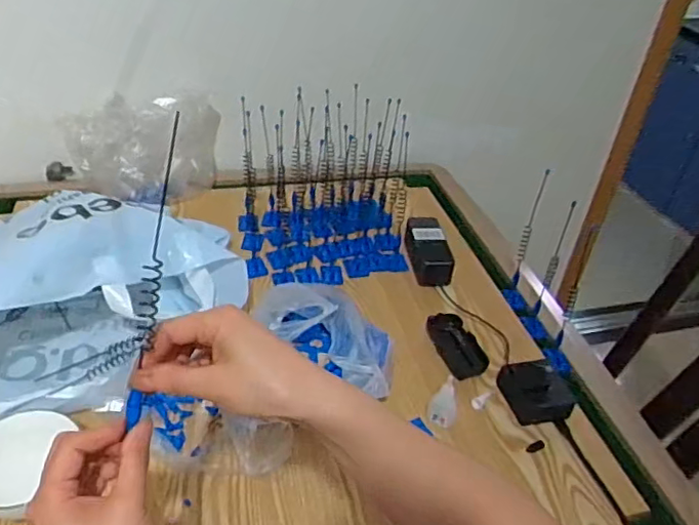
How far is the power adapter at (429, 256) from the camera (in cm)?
99.1
